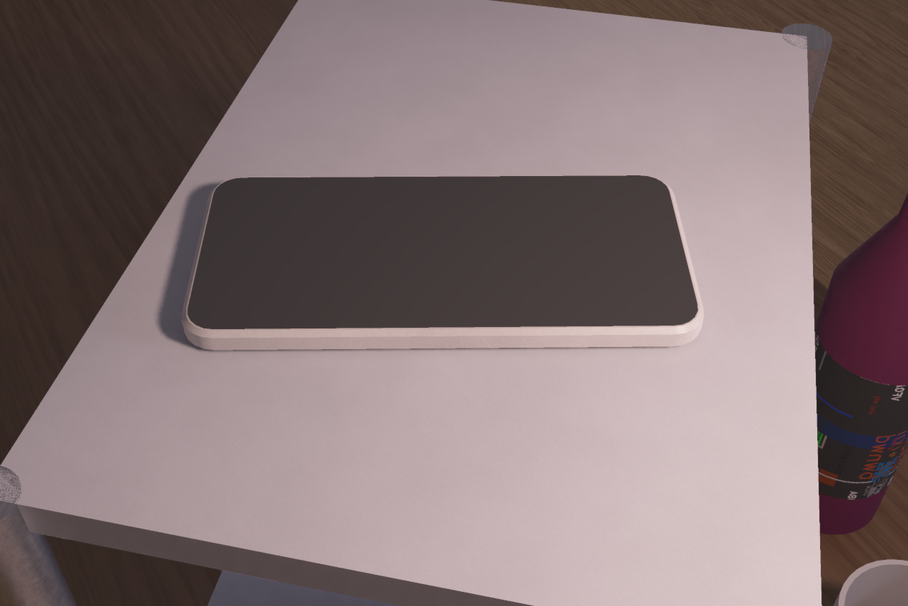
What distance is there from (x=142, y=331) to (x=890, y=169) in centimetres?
224.8

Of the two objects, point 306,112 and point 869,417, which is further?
point 869,417

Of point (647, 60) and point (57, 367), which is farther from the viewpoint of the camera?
point (57, 367)

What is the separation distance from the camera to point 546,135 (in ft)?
1.278

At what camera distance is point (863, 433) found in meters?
0.650

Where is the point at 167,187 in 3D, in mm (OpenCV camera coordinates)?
(-259, -104, 983)

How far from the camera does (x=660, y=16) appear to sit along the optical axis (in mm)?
2749

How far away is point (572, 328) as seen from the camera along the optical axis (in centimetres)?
31.0

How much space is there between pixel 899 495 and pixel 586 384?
1.730ft

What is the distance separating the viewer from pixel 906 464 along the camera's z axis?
2.510 feet

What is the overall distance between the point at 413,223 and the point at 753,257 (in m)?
0.108

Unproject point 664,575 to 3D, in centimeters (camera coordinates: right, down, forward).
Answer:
(5.1, 6.5, 26.2)

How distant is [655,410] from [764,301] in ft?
0.190

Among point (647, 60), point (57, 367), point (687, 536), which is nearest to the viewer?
point (687, 536)

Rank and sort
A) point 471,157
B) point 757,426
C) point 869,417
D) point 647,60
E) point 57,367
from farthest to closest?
point 57,367 → point 869,417 → point 647,60 → point 471,157 → point 757,426

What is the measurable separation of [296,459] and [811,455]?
0.446 ft

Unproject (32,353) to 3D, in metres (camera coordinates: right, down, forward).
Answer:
(-0.324, 0.038, 0.837)

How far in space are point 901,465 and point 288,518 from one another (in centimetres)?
61.0

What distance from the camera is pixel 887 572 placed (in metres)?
0.585

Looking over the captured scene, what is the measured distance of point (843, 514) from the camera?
2.318 feet

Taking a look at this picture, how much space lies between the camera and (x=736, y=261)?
0.342 meters

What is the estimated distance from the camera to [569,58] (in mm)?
426

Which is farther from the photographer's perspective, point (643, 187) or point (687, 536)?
point (643, 187)
